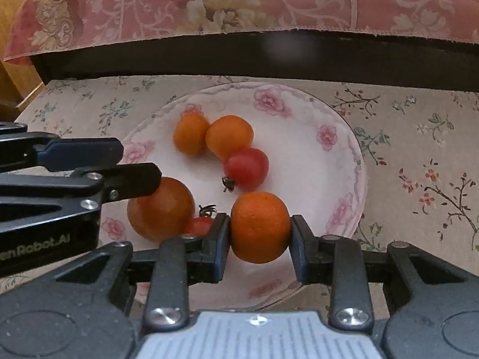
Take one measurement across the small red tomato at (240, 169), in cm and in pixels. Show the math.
Physical size ~ 2.6 cm
Endpoints: (224, 169), (268, 169)
Apparent size = 268 - 224 = 44 px
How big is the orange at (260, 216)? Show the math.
Physical size ~ 2.9 cm
Endpoints: (260, 191), (260, 263)
Apparent size = 263 - 191 = 72 px
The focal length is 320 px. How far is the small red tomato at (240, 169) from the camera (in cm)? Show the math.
Depth = focal length * physical size / apparent size = 320 * 2.6 / 44 = 18.9 cm
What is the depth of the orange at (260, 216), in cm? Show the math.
Depth = focal length * physical size / apparent size = 320 * 2.9 / 72 = 12.9 cm
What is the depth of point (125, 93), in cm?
30.4
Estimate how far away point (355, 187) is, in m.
0.155
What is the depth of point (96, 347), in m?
0.043
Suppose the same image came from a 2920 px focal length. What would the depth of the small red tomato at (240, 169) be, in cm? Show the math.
Depth = focal length * physical size / apparent size = 2920 * 2.6 / 44 = 172.5 cm
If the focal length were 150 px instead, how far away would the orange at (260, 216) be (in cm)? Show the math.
Depth = focal length * physical size / apparent size = 150 * 2.9 / 72 = 6.0 cm
